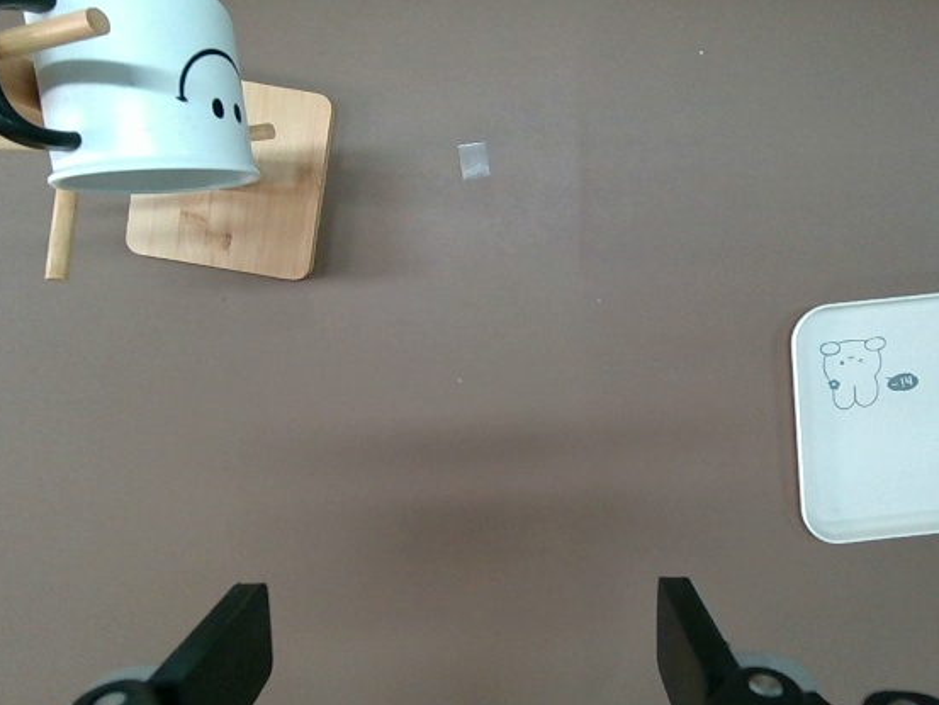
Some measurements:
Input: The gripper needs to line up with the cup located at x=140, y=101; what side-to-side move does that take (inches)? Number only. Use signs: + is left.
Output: 5.9
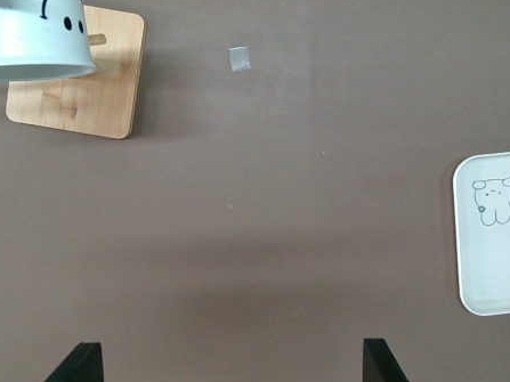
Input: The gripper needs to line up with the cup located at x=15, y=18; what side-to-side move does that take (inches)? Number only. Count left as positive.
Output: 5.9
